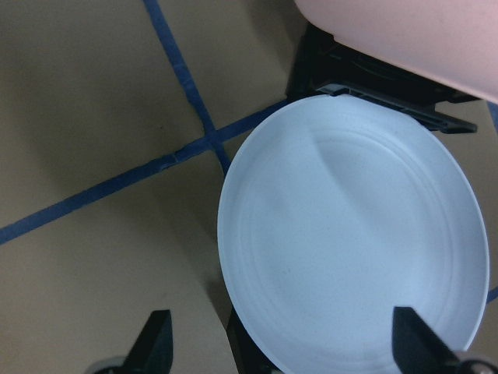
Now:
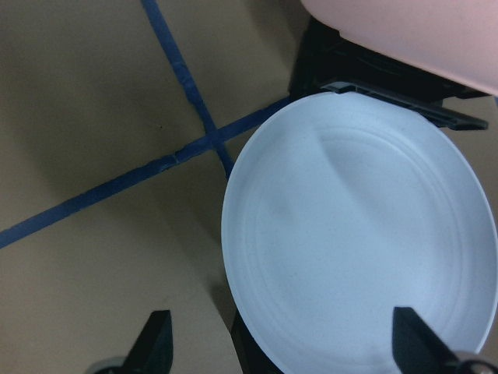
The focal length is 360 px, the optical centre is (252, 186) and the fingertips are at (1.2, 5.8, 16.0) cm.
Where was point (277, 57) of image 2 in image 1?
[275, 60]
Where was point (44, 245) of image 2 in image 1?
[47, 240]
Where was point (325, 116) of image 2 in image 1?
[320, 118]
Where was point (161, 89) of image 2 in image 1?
[162, 91]
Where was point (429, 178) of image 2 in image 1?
[421, 180]
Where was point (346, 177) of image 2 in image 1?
[341, 178]
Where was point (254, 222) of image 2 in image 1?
[246, 221]
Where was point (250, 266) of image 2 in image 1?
[243, 264]
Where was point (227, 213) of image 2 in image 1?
[223, 211]
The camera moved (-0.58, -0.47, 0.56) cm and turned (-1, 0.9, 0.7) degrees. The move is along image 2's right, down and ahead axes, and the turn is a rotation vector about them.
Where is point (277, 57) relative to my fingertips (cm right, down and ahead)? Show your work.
Same point in image 1: (275, 60)
Lens distortion: small
With the camera's turn undone = (275, 60) rotated by (1, -0.9, -0.7) degrees = (268, 53)
Disparity in x = 268 - 277 = -9 px, too small to triangulate
Estimated depth: about 25.7 cm
Right of the camera = (x - centre x) * depth / focal length = (277 - 252) * 25.7 / 360 = 1.8 cm
Down from the camera = (y - centre y) * depth / focal length = (57 - 186) * 25.7 / 360 = -9.2 cm
From the fingertips = (right, down, depth) - fingertips = (1.8, -9.2, 25.7) - (1.2, 5.8, 16.0) = (0.6, -15.0, 9.7) cm
If I closed now, would that point be between the fingertips? no
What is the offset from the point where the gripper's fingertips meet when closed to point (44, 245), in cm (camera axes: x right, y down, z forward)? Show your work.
Same point in image 1: (47, 240)
Lens distortion: small
With the camera's turn undone = (47, 240) rotated by (1, -0.9, -0.7) degrees = (41, 237)
Disparity in y = 237 - 245 = -8 px, too small to triangulate
Estimated depth: about 23.4 cm
Right of the camera = (x - centre x) * depth / focal length = (44 - 252) * 23.4 / 360 = -13.5 cm
Down from the camera = (y - centre y) * depth / focal length = (245 - 186) * 23.4 / 360 = 3.8 cm
From the fingertips = (right, down, depth) - fingertips = (-13.5, 3.8, 23.4) - (1.2, 5.8, 16.0) = (-14.7, -2.0, 7.4) cm
If I closed now, would that point be between the fingertips? no
